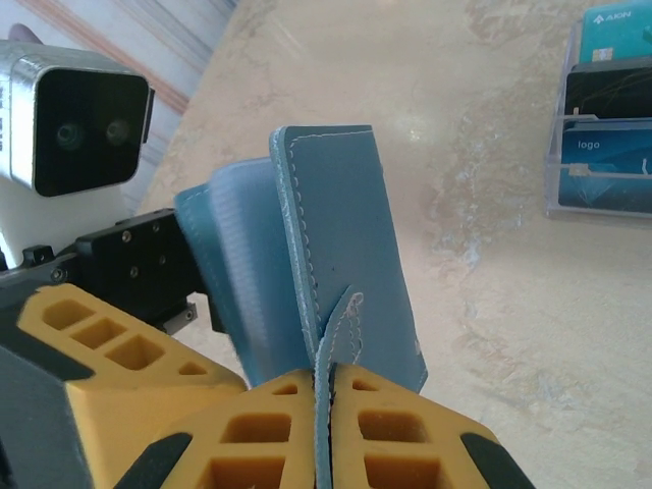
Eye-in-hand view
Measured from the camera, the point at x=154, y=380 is 9.3 centimetres away.
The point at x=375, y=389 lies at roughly 7.9 centimetres from the camera.
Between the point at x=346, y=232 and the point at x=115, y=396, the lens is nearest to the point at x=115, y=396.
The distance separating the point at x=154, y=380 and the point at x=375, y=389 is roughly 5.2 centimetres.
